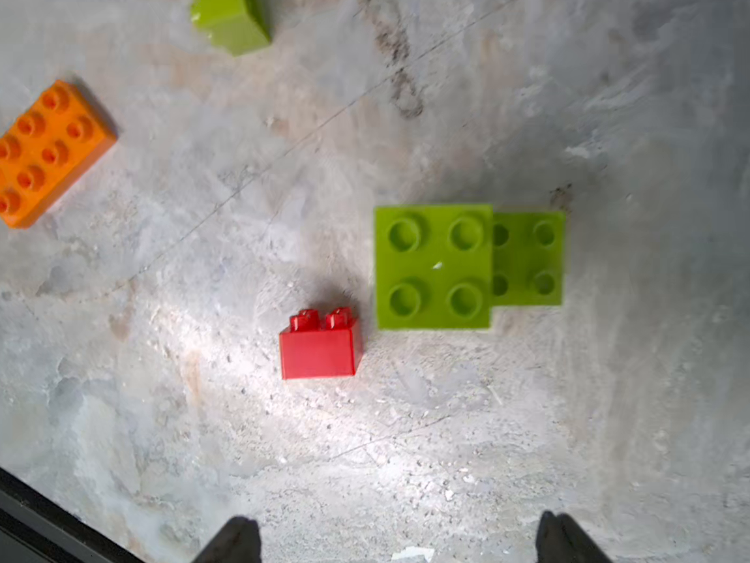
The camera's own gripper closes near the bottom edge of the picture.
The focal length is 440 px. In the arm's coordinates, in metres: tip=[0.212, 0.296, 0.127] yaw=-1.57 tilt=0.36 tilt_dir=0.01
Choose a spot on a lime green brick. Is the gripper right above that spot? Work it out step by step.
Lime green brick: pixel (432, 241)
Spot straight below the gripper: (393, 364)
Gap right in the picture ≈ 0.013 m
Gap up in the picture ≈ 0.059 m
Picture right, in the arm's axes = (cos(yaw), sin(yaw)) = (cos(-1.57), sin(-1.57)) = (0.001, -1.000)
Picture up, in the arm's axes = (-sin(yaw), cos(yaw)) = (1.000, 0.001)
Move = gap right × picture right + gap up × picture up = 0.013 × (0.001, -1.000) + 0.059 × (1.000, 0.001) = (0.059, -0.013) m
Target = tip + move = (0.212, 0.296) + (0.059, -0.013) = (0.271, 0.283) m
Length of the move = √(0.059² + (-0.013)²) = 0.060 m
Lined up (within 0.02 m)? 0.060 ≥ 0.02, so no
